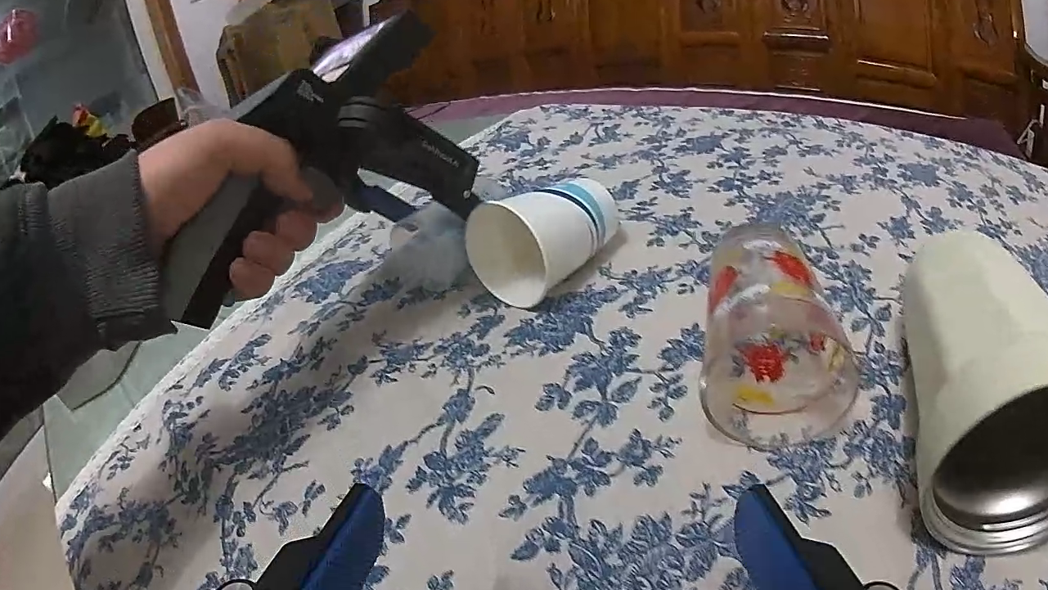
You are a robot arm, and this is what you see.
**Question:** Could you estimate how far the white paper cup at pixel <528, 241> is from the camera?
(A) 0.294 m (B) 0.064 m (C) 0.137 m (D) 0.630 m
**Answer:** (A)

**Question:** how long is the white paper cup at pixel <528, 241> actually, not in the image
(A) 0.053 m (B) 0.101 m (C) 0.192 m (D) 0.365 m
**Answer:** (B)

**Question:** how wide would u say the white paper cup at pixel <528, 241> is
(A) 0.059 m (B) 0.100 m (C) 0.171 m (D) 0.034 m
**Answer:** (A)

